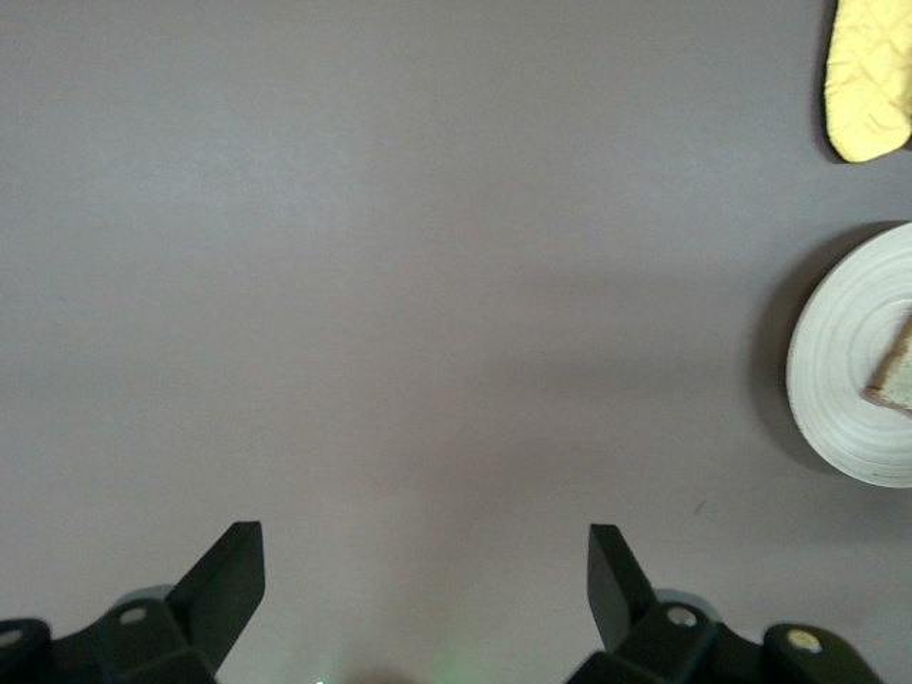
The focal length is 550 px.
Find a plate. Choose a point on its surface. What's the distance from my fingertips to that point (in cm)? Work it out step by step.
Where the fingertips would meet: at (425, 557), depth ~ 16.4 cm
Plate: at (857, 312), depth ~ 60.2 cm
Ahead = object depth - fingertip depth = 60.2 - 16.4 = 43.8 cm
Right of the fingertips ~ 44.6 cm
Down from the fingertips ~ -10.1 cm
Distance = sqrt(ahead**2 + right**2 + down**2) = sqrt(43.8**2 + 44.6**2 + (-10.1)**2) = 63.3 cm
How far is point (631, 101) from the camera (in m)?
0.559
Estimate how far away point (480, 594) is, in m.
0.672
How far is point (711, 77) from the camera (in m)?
0.558
